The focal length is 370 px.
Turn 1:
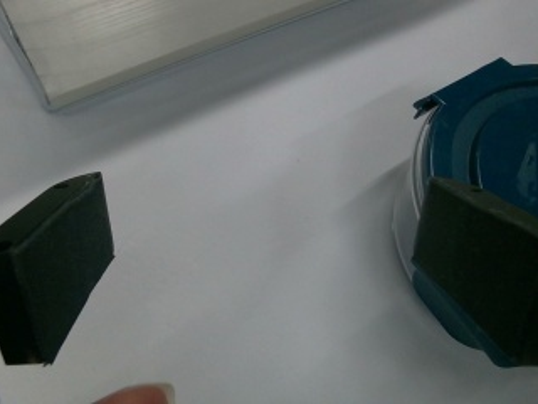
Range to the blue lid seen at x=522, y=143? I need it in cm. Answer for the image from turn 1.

Looks like 16.9 centimetres.

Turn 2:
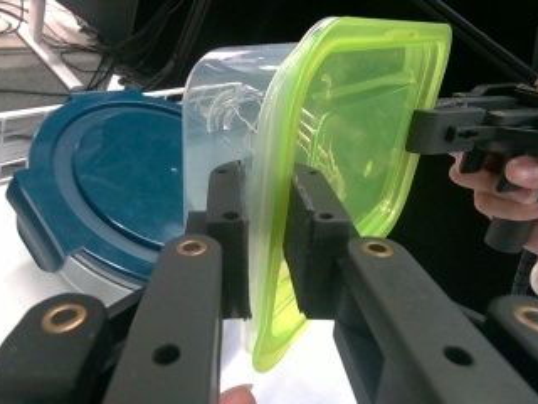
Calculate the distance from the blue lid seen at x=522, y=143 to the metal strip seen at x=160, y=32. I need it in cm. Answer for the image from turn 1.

That's roughly 21.6 centimetres.

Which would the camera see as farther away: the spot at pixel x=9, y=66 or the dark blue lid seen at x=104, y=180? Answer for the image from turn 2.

The spot at pixel x=9, y=66 is more distant.

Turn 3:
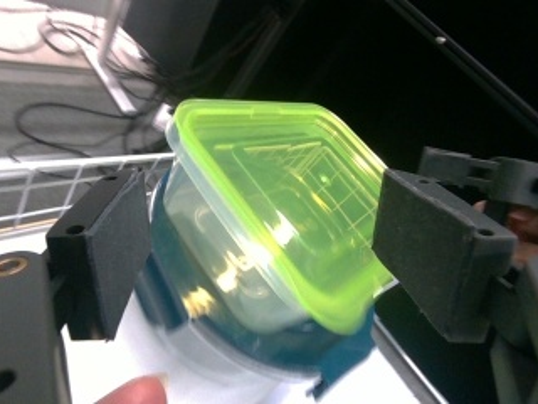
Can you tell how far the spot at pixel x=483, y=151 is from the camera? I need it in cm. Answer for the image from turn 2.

Maybe 23.8 centimetres.

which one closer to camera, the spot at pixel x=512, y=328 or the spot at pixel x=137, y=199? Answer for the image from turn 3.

the spot at pixel x=512, y=328

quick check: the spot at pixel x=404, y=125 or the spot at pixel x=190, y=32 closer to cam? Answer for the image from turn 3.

The spot at pixel x=404, y=125 is nearer.

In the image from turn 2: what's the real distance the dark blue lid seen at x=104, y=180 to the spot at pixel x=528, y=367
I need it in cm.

Estimated: 17.7 centimetres.

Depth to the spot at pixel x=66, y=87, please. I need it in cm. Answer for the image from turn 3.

I'd say 149.3 centimetres.

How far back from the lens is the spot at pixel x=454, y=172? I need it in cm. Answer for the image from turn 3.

Estimated at 26.7 centimetres.

